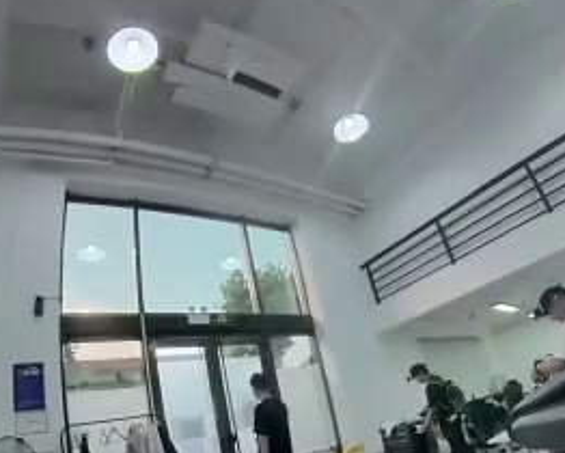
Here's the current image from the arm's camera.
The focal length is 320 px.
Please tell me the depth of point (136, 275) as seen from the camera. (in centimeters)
395.9 centimeters
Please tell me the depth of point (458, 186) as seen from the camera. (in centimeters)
499.2 centimeters
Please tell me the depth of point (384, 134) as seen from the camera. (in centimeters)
574.6 centimeters
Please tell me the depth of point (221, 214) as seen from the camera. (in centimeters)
539.8 centimeters
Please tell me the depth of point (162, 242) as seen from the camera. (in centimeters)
450.2 centimeters
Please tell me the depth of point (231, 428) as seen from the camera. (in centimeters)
334.3 centimeters
